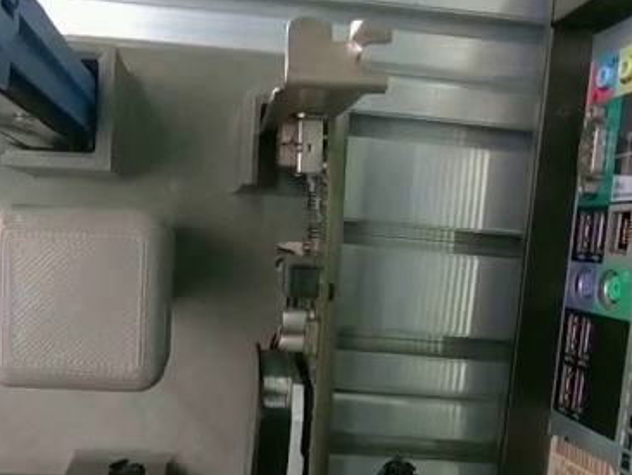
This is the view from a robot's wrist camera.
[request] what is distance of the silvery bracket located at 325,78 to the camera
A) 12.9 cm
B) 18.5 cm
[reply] A)
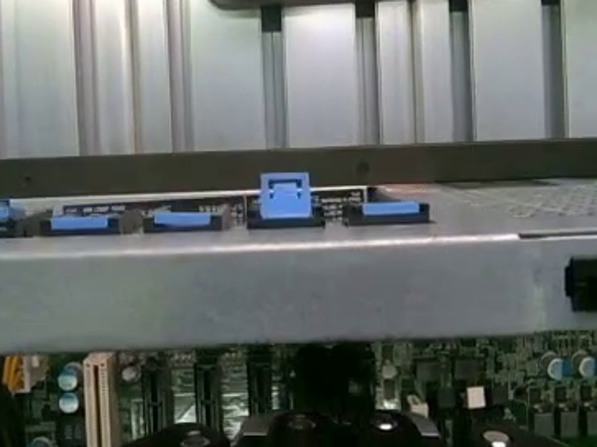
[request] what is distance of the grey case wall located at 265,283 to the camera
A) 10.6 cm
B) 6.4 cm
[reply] A)
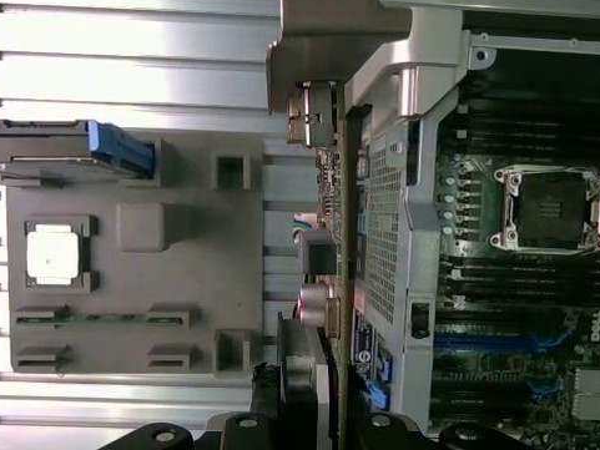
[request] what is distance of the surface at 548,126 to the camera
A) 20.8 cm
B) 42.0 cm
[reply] B)
